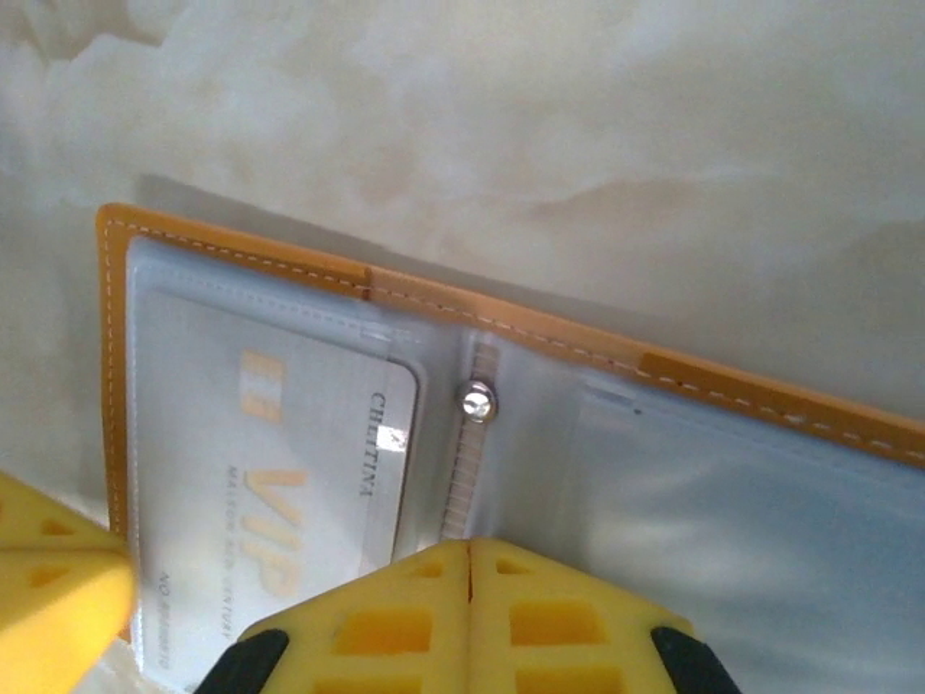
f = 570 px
Q: I want to know how far the pale printed credit card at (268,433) is from the camera. Report lengths in m. Answer in a sentence.
A: The pale printed credit card lies at roughly 0.105 meters from the camera.
Q: Lateral offset, tool tip to the pale printed credit card (m)? Answer in a sentence.
A: Laterally, the pale printed credit card lies away from the gripper tips by 0.037 meters left.
